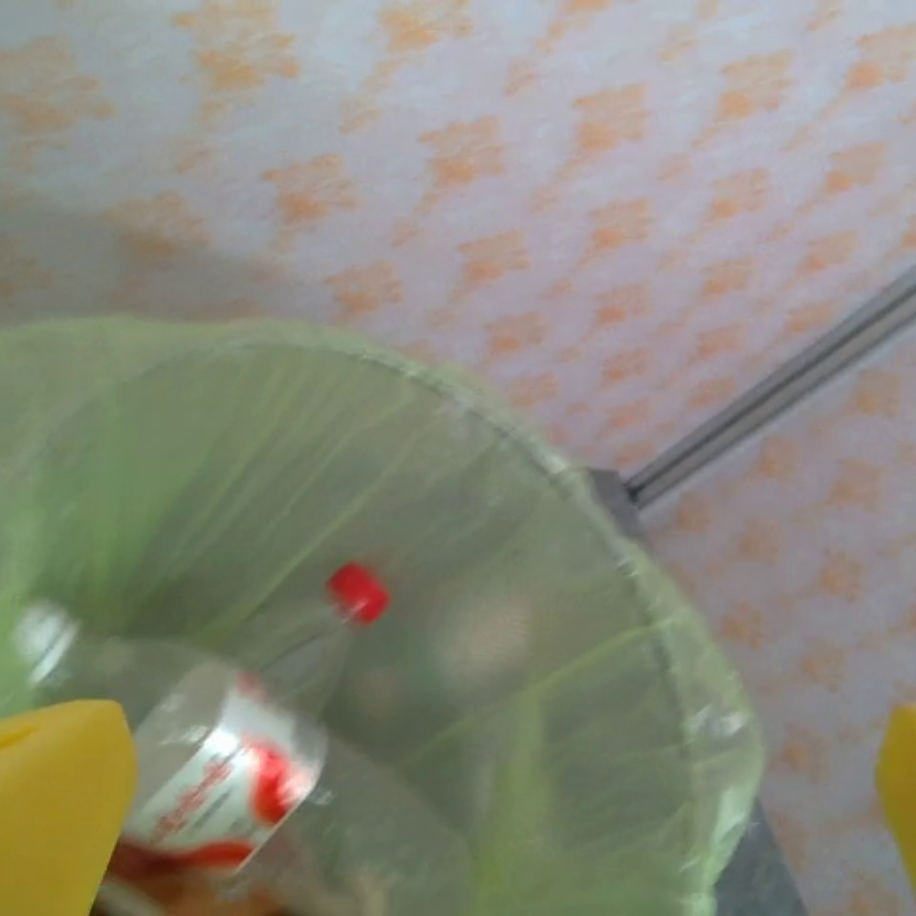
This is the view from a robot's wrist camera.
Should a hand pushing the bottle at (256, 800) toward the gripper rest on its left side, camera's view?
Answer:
Yes.
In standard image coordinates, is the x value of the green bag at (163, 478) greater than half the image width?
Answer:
No.
